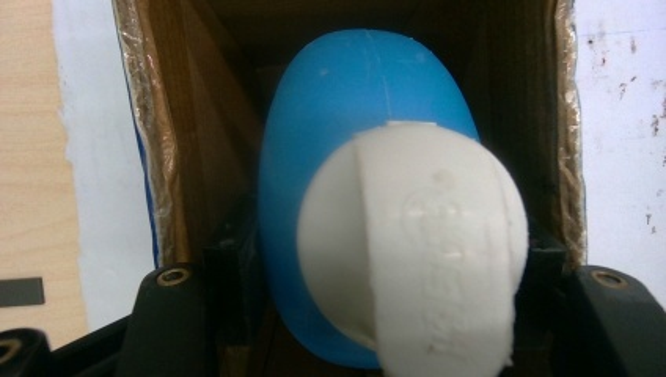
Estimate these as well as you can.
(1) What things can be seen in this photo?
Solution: A blue bottle with a white cap, an open cardboard box around it, and black gripper fingers.
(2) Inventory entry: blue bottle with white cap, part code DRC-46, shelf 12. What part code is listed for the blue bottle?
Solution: DRC-46
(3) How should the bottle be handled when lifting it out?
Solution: Grip its sides gently and keep it upright.
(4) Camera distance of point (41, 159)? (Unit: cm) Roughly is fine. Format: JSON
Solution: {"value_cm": 25}
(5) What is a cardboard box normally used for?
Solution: Storing or shipping things.
